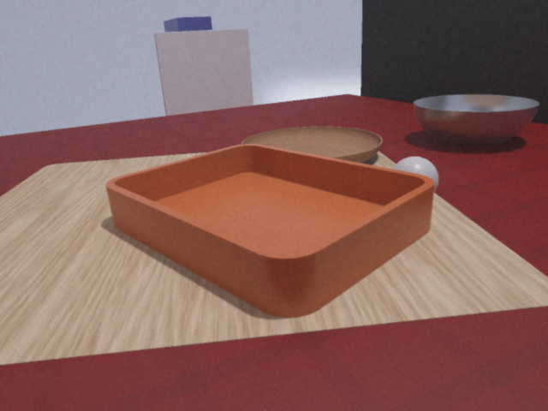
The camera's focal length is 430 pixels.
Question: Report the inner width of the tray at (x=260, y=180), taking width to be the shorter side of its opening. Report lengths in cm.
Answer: 14.4

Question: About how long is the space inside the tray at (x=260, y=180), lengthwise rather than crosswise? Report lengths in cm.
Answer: 19.2

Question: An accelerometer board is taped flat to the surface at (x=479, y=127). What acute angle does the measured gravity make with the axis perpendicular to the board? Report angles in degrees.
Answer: 66

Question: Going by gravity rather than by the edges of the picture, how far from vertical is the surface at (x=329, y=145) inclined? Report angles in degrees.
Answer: 89

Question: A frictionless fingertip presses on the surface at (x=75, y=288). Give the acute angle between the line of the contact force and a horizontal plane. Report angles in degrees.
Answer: 90

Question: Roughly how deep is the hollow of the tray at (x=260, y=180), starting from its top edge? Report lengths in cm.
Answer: 2.7

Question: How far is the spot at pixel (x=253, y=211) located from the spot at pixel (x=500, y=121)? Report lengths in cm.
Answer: 29.5

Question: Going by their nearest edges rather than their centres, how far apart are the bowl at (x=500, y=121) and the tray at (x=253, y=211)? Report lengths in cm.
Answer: 18.3

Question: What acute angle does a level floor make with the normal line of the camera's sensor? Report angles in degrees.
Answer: 21

